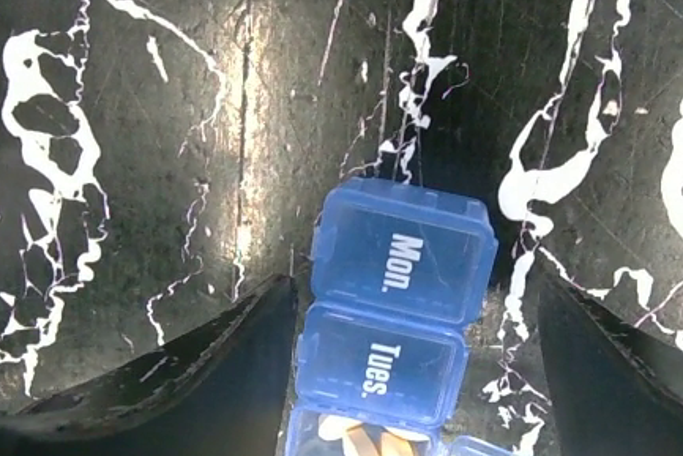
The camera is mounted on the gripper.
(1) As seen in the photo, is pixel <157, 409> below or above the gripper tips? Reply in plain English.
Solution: Pixel <157, 409> appears below the gripper tips in the photo.
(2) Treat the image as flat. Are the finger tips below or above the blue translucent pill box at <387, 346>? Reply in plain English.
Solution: The finger tips appear above the blue translucent pill box at <387, 346> in the image.
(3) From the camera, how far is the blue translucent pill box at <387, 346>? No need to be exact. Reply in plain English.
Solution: That's 15 centimetres.
